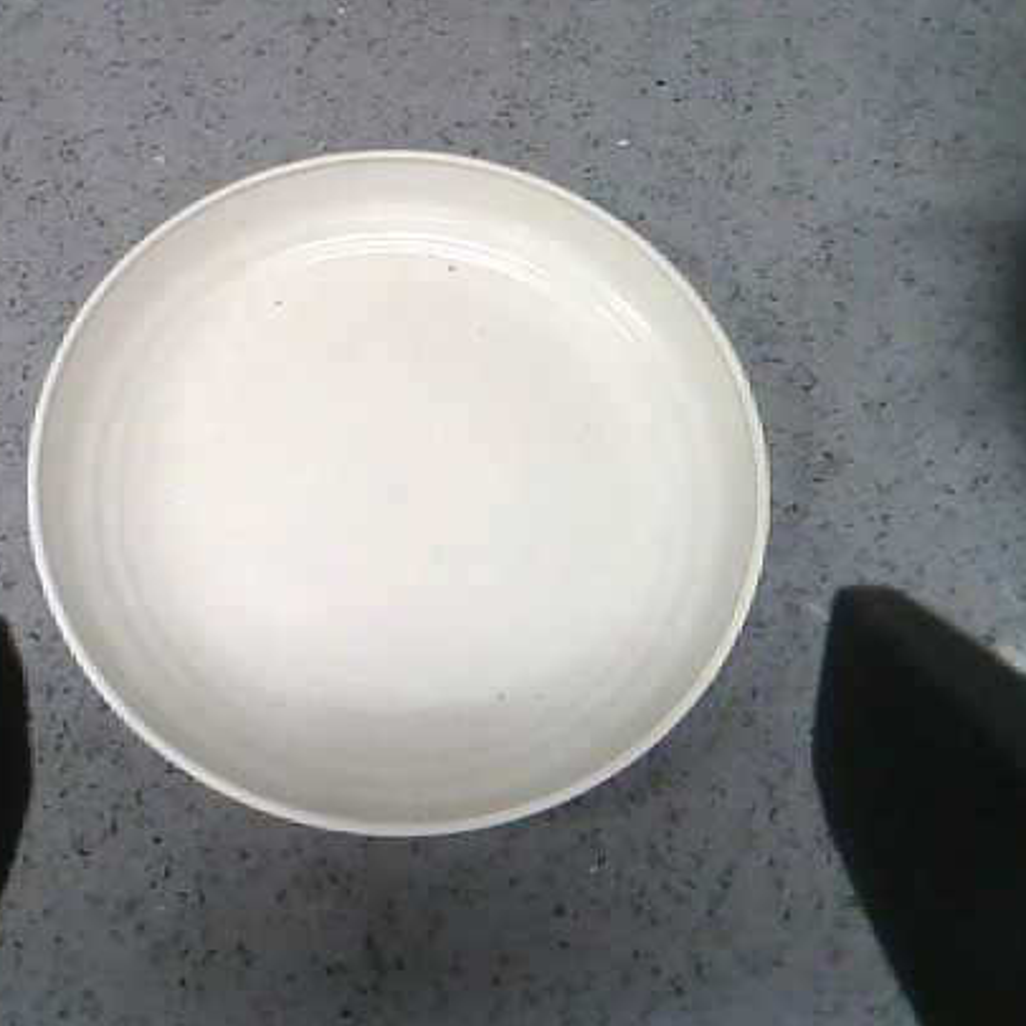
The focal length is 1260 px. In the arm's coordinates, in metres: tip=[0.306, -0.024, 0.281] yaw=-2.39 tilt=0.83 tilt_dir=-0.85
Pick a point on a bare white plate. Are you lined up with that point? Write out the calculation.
Bare white plate: at (401, 480)
Where the gripper would land, going straight down: (372, 866)
Error right in the image ≈ 0.007 m
Error up in the image ≈ 0.098 m
Image right, in the arm's axes = (cos(yaw), sin(yaw)) = (cos(-2.39), sin(-2.39)) = (-0.731, -0.683)
Image up, in the arm's axes = (-sin(yaw), cos(yaw)) = (0.683, -0.731)
Move = error right × image right + error up × image up = 0.007 × (-0.731, -0.683) + 0.098 × (0.683, -0.731) = (0.062, -0.076) m
New position = tip + move = (0.306, -0.024) + (0.062, -0.076) = (0.368, -0.100) m
Length of the move = √(0.062² + (-0.076)²) = 0.098 m
Lined up (within 0.02 m)? 0.098 ≥ 0.02, so no
